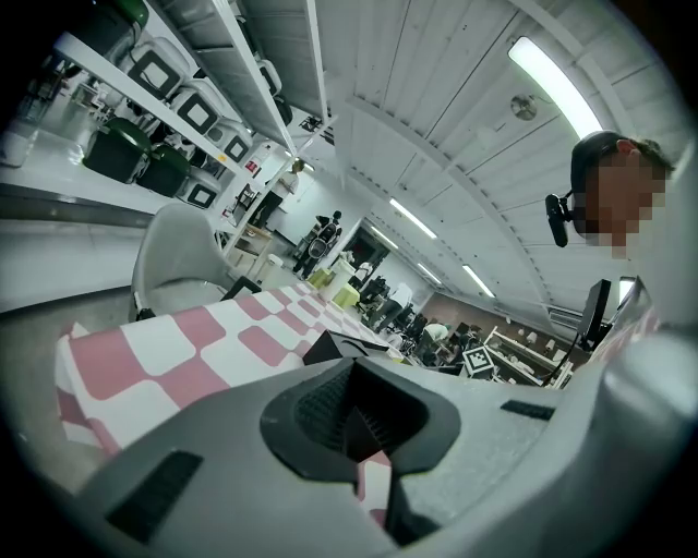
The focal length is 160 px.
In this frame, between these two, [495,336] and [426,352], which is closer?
[495,336]

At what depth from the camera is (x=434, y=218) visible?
3.451 m

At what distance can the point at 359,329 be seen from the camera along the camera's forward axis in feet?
2.323

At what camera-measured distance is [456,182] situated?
6.108ft

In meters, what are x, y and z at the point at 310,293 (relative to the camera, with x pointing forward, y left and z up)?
(0.697, 0.175, -0.074)

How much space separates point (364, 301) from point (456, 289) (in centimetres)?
311.1

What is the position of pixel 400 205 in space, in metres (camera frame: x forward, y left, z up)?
(3.169, -1.031, 1.474)

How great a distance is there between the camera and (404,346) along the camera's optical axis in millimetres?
3798

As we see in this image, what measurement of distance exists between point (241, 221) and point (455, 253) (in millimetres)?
4738

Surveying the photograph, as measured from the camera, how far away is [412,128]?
5.716 ft

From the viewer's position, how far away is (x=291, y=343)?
32.4 cm

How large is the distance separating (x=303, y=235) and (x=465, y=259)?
4.621 metres

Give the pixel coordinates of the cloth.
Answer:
(184, 350)

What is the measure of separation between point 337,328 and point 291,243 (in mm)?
4720

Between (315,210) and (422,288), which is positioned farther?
(422,288)

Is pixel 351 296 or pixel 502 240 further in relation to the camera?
pixel 502 240

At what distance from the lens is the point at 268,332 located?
301 millimetres

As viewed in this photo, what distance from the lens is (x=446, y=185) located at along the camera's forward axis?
233.5cm
